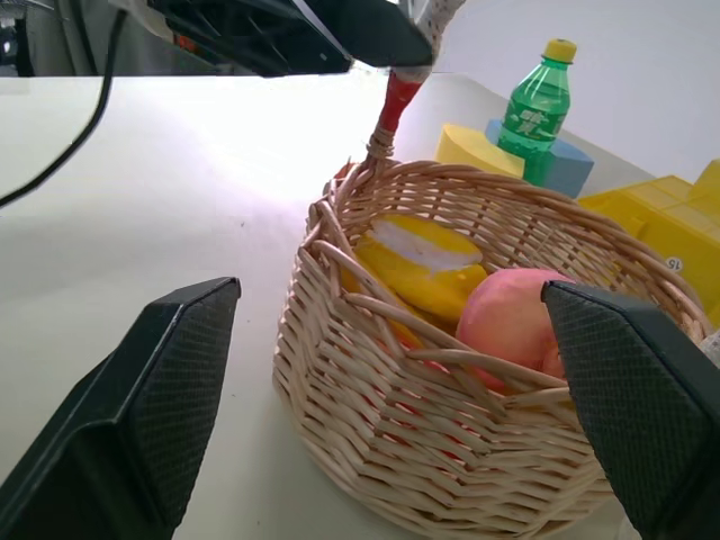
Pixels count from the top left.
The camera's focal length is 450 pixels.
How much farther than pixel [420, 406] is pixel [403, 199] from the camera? 14.1 centimetres
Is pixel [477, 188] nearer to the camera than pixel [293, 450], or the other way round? Pixel [293, 450]
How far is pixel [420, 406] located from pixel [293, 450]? 9.1 centimetres
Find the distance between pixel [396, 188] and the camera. 28.5 centimetres
